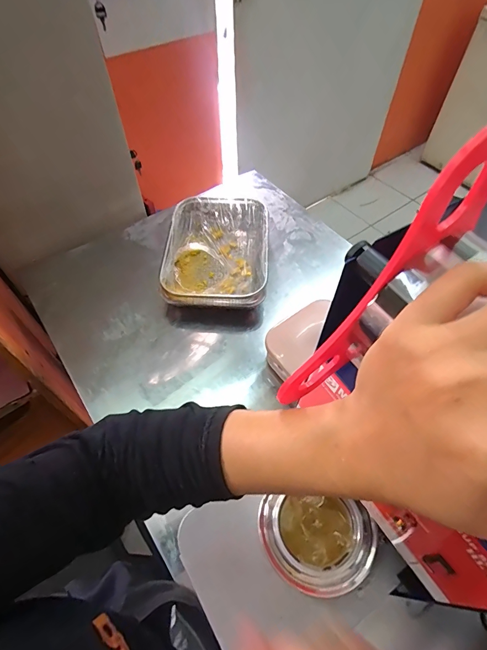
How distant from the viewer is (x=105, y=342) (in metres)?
0.67

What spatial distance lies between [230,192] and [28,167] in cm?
51.0

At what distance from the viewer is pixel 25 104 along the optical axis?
24.26 inches

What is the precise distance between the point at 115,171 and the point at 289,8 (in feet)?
3.11

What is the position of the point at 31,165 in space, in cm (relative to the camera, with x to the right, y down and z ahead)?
(-52.3, -39.2, 87.0)

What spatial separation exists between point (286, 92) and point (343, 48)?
329mm

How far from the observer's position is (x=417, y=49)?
5.874ft

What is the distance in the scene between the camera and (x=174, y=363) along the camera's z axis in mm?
673

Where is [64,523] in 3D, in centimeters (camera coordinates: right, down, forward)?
(-10.9, 12.1, 21.6)

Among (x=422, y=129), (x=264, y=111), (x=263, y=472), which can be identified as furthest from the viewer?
(x=422, y=129)

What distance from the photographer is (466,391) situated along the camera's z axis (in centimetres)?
10.5

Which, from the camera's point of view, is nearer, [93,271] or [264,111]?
[93,271]

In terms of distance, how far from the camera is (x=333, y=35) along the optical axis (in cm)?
151.4

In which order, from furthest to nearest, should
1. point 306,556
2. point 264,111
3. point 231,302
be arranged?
1. point 264,111
2. point 231,302
3. point 306,556

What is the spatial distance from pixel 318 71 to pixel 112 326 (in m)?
1.59

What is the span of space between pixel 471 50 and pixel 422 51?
0.36m

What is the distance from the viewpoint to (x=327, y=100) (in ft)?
5.78

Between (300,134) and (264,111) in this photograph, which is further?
(300,134)

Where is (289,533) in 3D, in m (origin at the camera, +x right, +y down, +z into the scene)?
(0.049, 0.221, 0.375)

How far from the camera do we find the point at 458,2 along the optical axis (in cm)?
169.1

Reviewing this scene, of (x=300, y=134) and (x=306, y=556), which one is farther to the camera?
(x=300, y=134)

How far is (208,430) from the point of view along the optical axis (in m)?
0.22

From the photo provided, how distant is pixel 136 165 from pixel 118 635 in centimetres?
106.9
